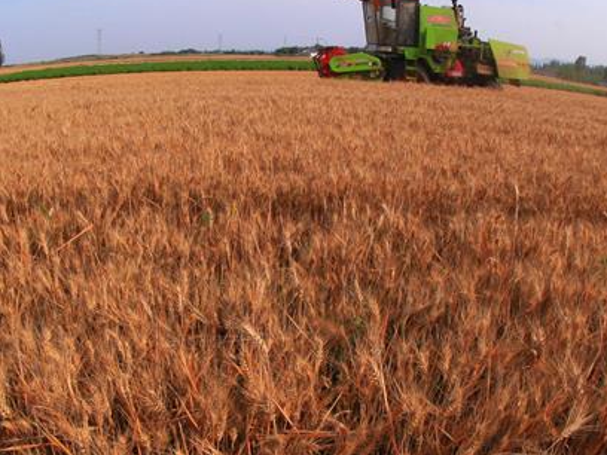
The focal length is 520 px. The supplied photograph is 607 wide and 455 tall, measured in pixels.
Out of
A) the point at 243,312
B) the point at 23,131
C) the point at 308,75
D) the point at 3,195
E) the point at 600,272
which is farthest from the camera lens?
the point at 308,75

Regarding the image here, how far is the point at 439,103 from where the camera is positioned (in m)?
12.8

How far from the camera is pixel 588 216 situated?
3289 mm

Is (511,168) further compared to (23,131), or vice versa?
(23,131)

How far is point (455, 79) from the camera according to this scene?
933 inches

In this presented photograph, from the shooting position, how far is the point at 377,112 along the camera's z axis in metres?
9.65

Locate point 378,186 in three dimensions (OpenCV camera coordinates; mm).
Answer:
(510, -281, 3511)

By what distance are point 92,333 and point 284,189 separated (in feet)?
6.58

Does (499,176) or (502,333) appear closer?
(502,333)

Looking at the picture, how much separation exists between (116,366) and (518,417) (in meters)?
0.92

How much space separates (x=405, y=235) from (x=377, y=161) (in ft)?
6.83

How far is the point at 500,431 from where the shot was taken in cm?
116

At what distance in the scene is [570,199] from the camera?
3568 mm

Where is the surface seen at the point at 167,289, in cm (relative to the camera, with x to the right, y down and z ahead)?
(-45, 20, 175)

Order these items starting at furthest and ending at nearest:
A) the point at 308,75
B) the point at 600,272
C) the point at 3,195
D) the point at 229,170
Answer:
the point at 308,75 > the point at 229,170 > the point at 3,195 > the point at 600,272

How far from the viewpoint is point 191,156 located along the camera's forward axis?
14.5ft

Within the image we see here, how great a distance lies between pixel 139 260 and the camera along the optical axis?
6.63 ft

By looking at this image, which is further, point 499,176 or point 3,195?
point 499,176

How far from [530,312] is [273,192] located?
1.86m

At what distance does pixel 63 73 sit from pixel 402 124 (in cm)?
4352

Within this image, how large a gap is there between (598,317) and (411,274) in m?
0.65

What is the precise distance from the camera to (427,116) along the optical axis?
30.4ft

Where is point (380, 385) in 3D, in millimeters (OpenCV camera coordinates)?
(182, 372, 1236)
